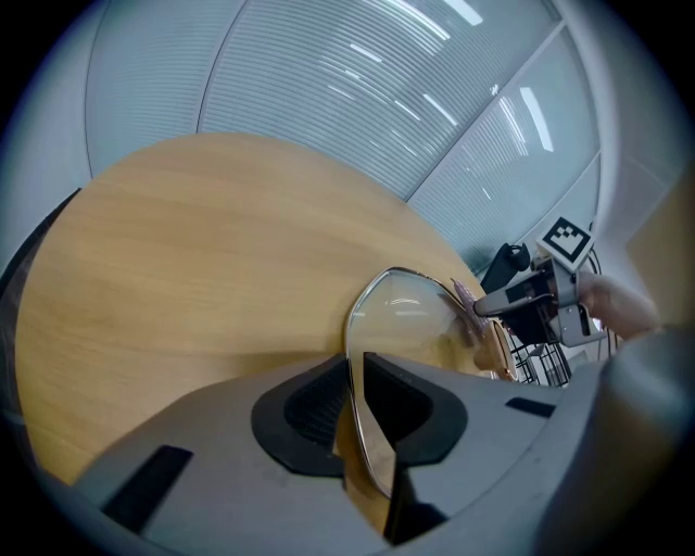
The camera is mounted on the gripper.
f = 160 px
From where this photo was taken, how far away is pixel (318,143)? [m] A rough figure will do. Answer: 0.53 m.
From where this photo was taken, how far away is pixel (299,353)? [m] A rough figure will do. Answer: 0.10 m.
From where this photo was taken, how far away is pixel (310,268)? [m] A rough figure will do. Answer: 0.15 m.
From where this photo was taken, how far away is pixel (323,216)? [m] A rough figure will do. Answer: 0.23 m.
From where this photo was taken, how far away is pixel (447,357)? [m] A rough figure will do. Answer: 0.18 m.
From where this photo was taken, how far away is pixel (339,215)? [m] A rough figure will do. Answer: 0.25 m.
